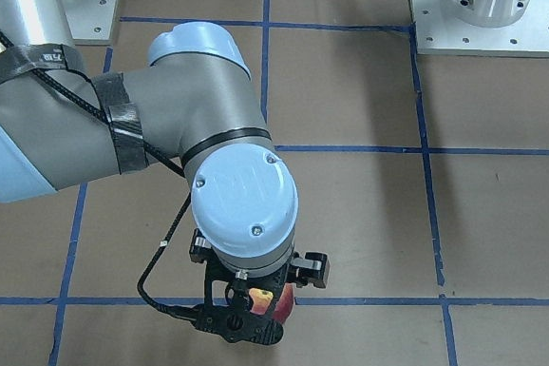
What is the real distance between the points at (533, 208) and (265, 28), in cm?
51.0
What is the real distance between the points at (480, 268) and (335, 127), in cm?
29.6
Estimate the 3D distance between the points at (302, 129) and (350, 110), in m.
0.082
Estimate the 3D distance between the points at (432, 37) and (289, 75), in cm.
24.8
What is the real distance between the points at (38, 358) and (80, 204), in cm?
21.6
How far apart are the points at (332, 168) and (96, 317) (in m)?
0.378
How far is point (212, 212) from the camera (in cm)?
47.3
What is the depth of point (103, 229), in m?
0.896
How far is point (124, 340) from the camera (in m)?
0.823
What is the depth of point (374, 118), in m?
1.003
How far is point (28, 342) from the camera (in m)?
0.809
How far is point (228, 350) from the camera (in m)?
0.822
